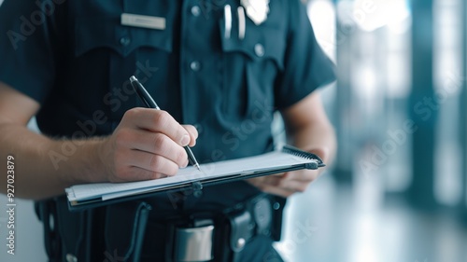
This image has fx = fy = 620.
Prompt: For this image, determine the depth of the pen at pixel (155,106).
Response: approximately 74.2 centimeters

Prompt: For this image, determine the depth of the spiral notebook at pixel (192,177).
Response: approximately 69.1 centimeters

Prompt: For this image, determine the depth of the pocket flap at pixel (118,36).
Response: approximately 87.9 centimeters

Prompt: For this image, determine the depth of point (81,29).
Response: approximately 87.1 centimeters

